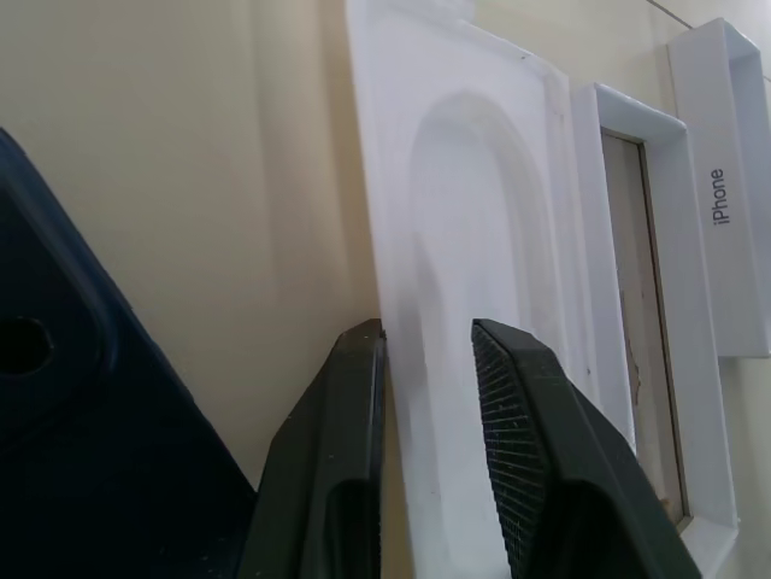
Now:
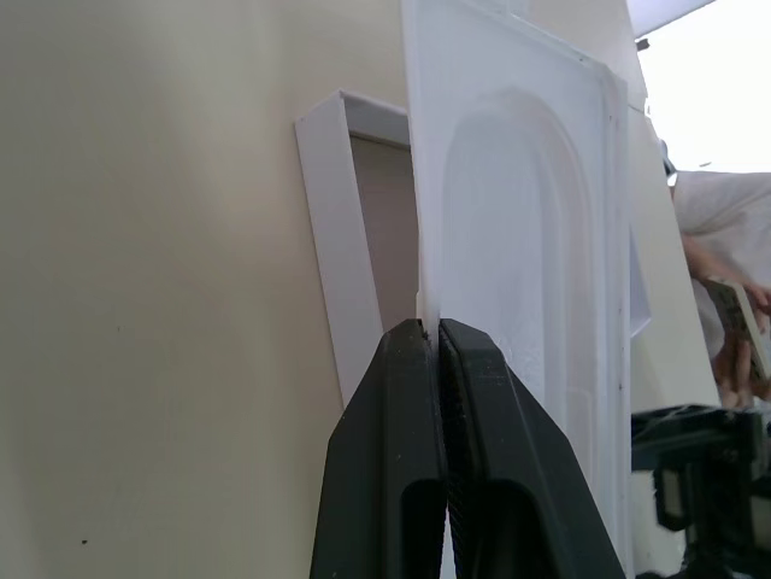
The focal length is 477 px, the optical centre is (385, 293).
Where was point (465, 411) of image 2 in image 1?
on the gripper
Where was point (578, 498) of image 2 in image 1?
on the gripper
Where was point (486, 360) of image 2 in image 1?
on the gripper
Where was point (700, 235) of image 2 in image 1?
out of view
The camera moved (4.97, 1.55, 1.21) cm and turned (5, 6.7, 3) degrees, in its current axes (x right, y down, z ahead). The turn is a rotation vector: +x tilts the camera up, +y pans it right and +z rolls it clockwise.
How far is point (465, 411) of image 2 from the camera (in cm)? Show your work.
Match in image 1: it moves with the camera, so can't triangulate
Estimated depth: about 6.8 cm
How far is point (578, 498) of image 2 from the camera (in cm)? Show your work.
Match in image 1: it moves with the camera, so can't triangulate
Estimated depth: about 6.0 cm
